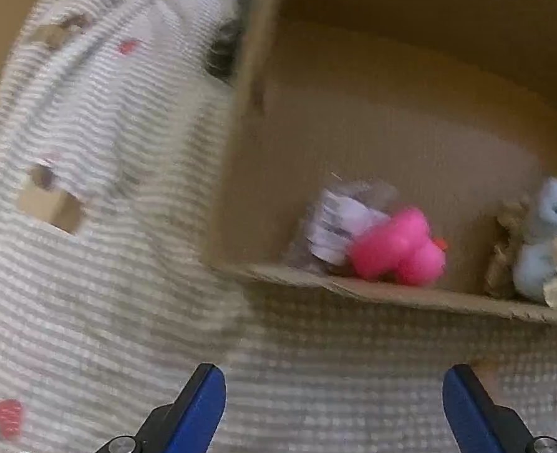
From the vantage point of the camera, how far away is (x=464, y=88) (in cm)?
25.1

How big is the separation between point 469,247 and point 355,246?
0.089 meters

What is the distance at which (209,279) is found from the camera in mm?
204

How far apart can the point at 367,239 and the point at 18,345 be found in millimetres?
211

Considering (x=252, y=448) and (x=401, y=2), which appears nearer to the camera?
(x=252, y=448)

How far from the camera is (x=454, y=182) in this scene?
0.240 meters

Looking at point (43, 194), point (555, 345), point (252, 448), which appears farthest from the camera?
point (43, 194)

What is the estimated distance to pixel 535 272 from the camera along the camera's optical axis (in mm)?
190

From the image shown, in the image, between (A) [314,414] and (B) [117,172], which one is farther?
(B) [117,172]

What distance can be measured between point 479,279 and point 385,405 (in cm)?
10.8

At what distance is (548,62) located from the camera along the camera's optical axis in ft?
0.700

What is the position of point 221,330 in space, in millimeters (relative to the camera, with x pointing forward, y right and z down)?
(187, -29, 51)

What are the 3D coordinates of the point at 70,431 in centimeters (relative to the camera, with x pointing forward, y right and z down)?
(16.4, -11.8, 10.4)

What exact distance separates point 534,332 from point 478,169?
11.9 cm

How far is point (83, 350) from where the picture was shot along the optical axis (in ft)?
0.602

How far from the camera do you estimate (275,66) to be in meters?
0.245

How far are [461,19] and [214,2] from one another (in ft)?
0.817

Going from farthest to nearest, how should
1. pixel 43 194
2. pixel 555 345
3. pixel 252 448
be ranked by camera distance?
1. pixel 43 194
2. pixel 555 345
3. pixel 252 448

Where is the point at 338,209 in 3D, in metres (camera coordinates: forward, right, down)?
(0.219, 0.034, -0.010)

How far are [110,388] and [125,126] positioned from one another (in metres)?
0.177

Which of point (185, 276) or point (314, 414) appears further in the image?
point (185, 276)

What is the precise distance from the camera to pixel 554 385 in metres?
0.184

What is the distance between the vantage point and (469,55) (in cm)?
24.3
